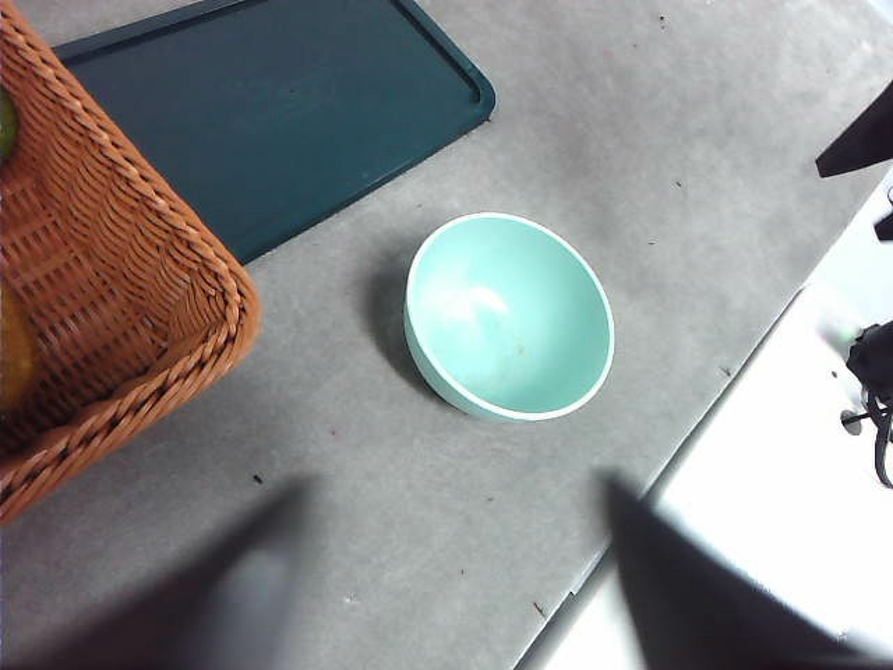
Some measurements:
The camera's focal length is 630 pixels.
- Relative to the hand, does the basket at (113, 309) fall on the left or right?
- left
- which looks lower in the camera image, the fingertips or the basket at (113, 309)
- the fingertips
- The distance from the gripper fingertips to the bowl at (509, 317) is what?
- about 28.0 cm
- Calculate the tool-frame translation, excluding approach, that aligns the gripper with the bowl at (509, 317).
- right: 3.2 cm, down: 5.8 cm
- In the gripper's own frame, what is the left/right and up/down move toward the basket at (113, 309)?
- left: 16.7 cm, down: 2.5 cm
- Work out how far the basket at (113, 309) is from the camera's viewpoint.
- about 30.9 cm
